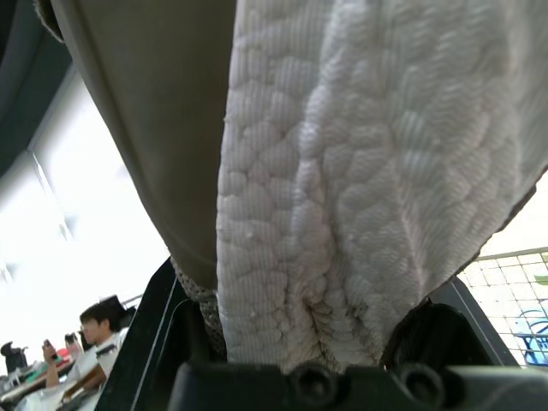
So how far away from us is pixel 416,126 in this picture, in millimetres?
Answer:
67
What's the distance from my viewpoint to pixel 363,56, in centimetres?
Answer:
6.3
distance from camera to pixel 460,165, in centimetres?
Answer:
7.0
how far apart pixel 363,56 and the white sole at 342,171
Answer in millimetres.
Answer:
22
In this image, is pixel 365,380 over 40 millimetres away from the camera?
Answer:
Yes.
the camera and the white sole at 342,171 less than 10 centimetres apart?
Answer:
Yes.
